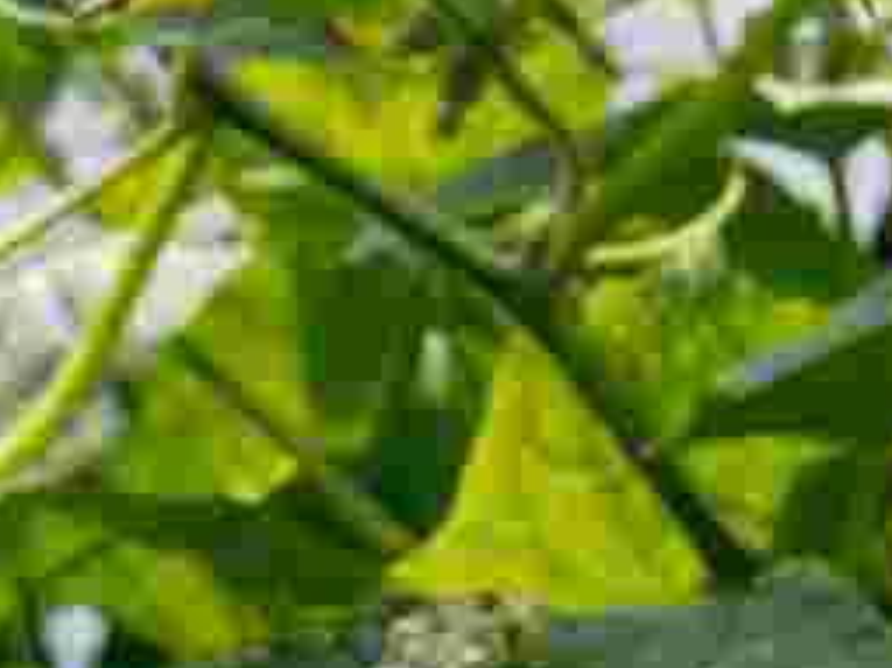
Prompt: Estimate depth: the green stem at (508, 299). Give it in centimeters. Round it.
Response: 99 centimeters

